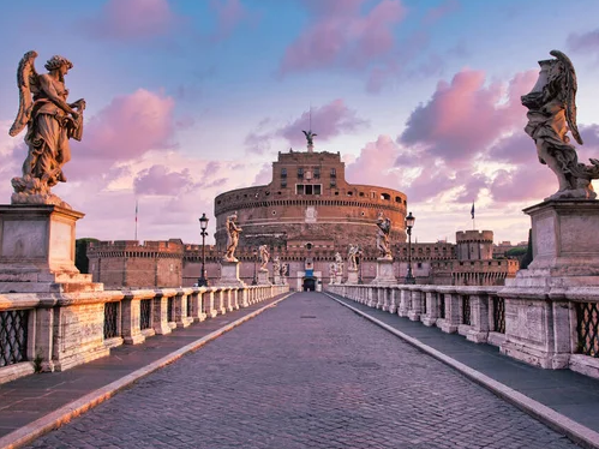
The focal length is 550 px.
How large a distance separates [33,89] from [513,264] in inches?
2899

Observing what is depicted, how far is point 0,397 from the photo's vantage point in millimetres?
5381

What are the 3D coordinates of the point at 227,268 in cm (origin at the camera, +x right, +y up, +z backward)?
(-349, -213, -2643)

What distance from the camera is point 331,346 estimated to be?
10.5 meters

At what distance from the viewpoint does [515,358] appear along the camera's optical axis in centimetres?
768

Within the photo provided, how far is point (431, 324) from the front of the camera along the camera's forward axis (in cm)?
1379

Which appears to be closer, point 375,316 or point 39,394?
point 39,394

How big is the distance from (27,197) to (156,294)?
171 inches

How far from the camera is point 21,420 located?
15.0 ft

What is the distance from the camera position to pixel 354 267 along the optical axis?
49900 millimetres

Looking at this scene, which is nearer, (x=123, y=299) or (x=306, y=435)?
(x=306, y=435)

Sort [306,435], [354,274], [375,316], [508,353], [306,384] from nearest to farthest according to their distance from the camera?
[306,435], [306,384], [508,353], [375,316], [354,274]

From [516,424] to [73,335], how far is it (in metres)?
5.54

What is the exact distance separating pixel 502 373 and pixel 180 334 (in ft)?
24.4

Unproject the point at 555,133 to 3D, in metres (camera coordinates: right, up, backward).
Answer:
(3.77, 1.33, -8.01)

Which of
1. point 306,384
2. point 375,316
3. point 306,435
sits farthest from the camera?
point 375,316

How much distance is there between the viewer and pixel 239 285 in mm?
26256

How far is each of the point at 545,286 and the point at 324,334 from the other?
669cm

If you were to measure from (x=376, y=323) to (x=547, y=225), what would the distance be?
8688 millimetres

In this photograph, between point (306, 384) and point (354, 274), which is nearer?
point (306, 384)

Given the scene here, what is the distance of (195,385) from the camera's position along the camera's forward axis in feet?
21.4

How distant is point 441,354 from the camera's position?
334 inches

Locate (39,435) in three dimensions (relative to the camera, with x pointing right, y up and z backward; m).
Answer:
(-2.06, -1.67, -4.32)
